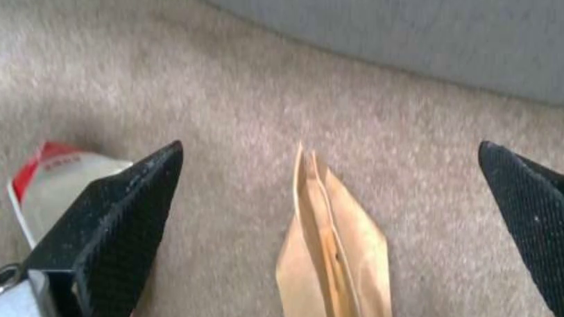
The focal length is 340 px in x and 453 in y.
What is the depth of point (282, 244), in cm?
31.5
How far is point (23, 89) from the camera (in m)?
0.372
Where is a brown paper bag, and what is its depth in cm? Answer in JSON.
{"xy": [333, 278], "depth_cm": 29.9}
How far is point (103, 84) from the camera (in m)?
0.364
